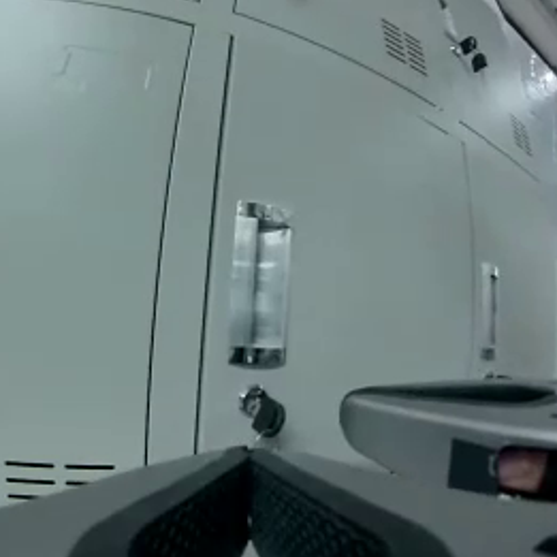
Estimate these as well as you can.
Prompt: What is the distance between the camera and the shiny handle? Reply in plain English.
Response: It's roughly 21.8 cm from the lens.

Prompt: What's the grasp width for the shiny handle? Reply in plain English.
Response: Somewhere near 4.1 cm.

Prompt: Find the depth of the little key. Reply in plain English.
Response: That's 19.8 cm.

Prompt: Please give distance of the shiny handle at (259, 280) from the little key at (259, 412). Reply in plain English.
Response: It comes to 8.7 cm.

